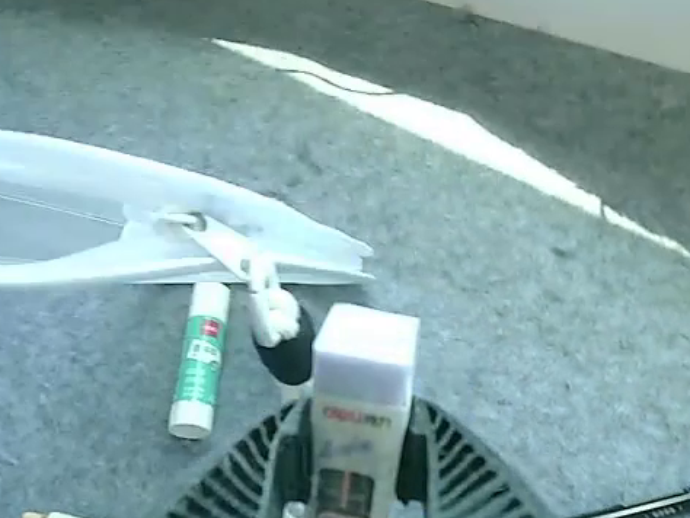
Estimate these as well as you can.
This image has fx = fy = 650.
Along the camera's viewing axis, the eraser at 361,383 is 113mm out.
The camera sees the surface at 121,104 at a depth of 472mm.
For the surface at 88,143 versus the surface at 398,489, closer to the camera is the surface at 398,489.
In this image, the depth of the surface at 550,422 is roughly 303mm.
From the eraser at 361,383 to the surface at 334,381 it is 5mm.
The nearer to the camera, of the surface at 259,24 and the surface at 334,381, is the surface at 334,381.
